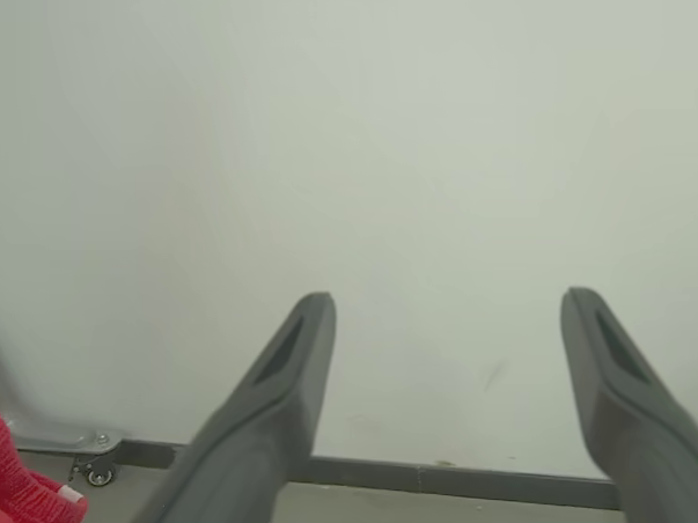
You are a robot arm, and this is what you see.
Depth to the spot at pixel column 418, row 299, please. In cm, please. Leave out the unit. 67.5
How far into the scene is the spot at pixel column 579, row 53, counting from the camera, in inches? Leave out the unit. 20.8
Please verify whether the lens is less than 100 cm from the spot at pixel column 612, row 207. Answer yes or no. yes
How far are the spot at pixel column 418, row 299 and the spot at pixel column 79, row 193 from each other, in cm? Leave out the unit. 45.3
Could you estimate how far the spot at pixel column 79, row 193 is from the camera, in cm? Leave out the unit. 78.9
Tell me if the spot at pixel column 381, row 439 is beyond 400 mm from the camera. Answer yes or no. yes
